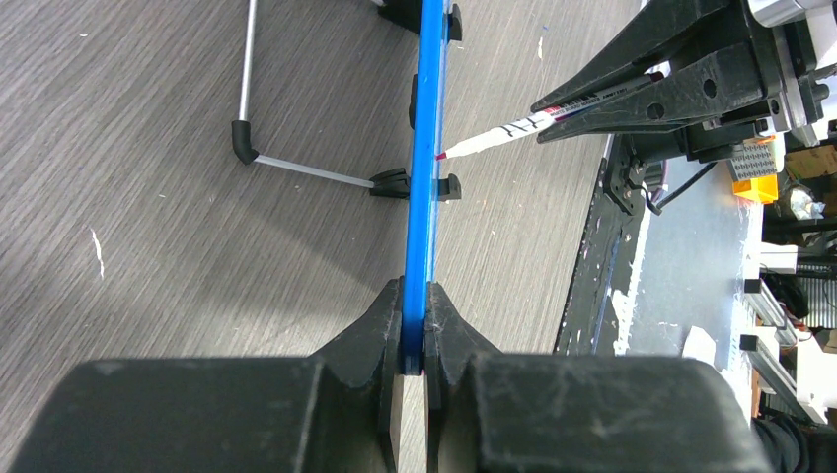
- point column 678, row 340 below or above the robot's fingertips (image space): Below.
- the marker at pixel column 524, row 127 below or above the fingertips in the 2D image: Above.
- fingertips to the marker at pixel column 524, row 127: 141 mm.
